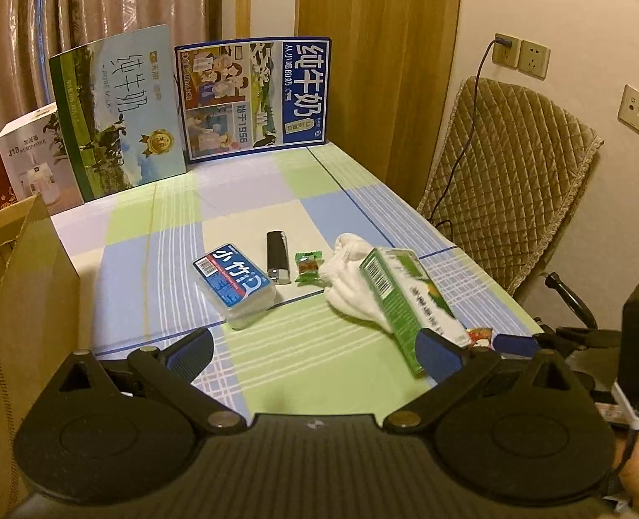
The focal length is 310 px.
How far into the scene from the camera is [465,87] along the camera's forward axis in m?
0.677

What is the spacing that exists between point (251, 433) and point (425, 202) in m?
0.963

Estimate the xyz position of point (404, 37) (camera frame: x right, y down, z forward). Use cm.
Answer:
(22.1, -57.3, 62.4)

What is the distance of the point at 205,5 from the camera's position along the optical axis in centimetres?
91.7

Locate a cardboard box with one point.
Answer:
[29,291]

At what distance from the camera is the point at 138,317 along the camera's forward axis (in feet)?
0.919

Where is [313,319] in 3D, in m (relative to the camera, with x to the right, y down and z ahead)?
(-0.006, 0.059, 0.299)

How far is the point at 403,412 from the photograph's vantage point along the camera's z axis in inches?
2.47

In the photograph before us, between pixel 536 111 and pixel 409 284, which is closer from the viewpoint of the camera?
pixel 409 284

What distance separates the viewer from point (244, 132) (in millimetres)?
537

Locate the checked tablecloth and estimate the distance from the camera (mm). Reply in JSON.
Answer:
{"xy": [166, 250], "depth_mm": 357}

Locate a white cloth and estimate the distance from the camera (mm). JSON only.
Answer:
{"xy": [351, 283], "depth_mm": 284}

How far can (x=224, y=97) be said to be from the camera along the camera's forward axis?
0.477 m

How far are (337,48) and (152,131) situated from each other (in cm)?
44.1

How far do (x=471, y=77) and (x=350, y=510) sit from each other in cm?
93.2

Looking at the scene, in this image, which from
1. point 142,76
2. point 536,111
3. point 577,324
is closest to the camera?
point 142,76

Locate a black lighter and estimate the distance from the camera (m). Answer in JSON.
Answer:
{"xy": [277, 257], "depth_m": 0.347}

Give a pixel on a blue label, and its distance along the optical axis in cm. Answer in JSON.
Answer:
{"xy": [234, 281], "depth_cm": 28.5}

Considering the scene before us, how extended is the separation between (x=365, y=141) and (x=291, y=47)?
379 millimetres

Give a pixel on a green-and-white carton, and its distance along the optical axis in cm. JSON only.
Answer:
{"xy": [410, 300], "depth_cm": 24.3}

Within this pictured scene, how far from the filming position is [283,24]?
552mm

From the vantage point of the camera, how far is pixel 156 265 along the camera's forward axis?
1.102 feet

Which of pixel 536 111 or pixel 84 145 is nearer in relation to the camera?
pixel 84 145
